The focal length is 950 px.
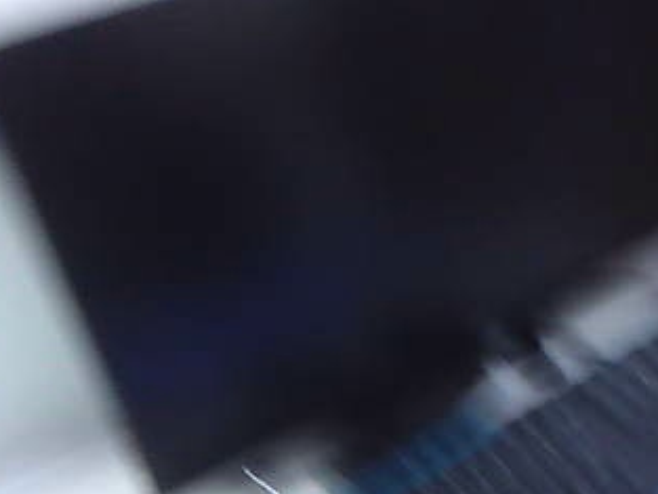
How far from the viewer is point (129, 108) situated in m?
0.565

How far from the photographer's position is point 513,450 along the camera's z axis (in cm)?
68.8

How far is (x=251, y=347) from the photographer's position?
25.45 inches

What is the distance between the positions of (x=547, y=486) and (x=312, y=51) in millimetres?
334

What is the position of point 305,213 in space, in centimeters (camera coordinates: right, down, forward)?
(-1.5, -2.2, 63.2)

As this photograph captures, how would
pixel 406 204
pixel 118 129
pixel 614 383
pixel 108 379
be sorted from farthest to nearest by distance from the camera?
pixel 614 383
pixel 406 204
pixel 108 379
pixel 118 129

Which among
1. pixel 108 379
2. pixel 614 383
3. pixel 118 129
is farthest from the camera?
pixel 614 383

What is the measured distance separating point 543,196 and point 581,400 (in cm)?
15.8

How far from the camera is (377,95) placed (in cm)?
62.9

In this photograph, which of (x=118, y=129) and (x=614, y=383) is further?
(x=614, y=383)

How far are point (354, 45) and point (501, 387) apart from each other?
33.8 cm

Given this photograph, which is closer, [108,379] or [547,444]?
[108,379]

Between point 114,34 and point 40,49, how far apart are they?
4.1cm

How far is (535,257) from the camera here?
2.384 ft

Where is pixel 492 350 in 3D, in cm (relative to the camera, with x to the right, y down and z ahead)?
(14.1, 8.9, 81.2)

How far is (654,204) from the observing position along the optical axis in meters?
0.764

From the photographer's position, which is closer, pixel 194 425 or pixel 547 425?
pixel 194 425

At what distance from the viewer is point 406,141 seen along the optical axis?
25.53 inches

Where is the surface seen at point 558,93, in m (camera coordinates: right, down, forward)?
(0.168, -0.113, 0.689)

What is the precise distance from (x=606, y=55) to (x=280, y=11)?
0.858 feet

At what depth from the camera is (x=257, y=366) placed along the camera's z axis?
0.654 metres

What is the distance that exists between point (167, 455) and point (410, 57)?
1.018 feet

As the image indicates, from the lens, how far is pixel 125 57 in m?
0.555
